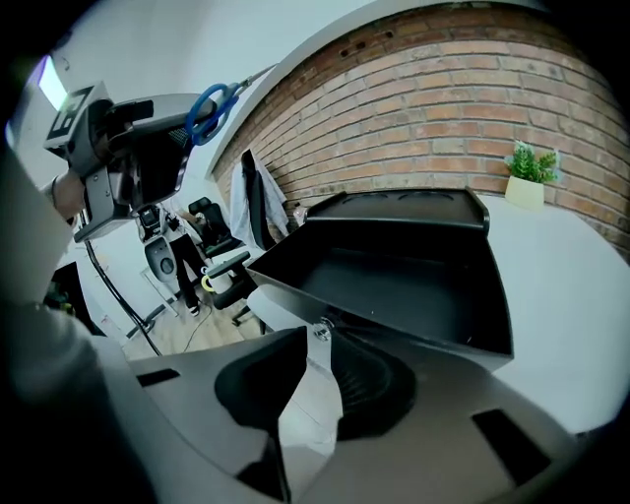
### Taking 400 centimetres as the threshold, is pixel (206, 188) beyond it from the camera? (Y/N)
N

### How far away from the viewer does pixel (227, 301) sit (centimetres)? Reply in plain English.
Measured from the camera, pixel (227, 301) is 82.8 centimetres away.

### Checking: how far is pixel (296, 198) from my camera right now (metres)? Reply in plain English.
Looking through the camera, pixel (296, 198) is about 1.004 metres away.

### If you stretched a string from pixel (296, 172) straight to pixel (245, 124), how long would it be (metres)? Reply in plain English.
The distance of pixel (296, 172) from pixel (245, 124) is about 0.679 metres.

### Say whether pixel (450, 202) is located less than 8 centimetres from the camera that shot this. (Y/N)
N

